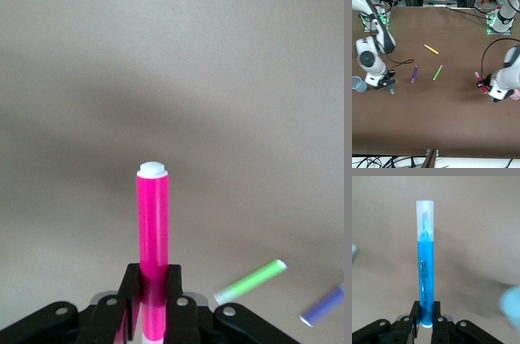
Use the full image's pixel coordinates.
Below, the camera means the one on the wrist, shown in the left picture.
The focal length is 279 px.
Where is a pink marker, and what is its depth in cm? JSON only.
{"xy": [153, 230], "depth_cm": 13.5}
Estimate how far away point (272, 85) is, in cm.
32.3
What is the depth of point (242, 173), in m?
0.376
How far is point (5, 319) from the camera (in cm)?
48.9
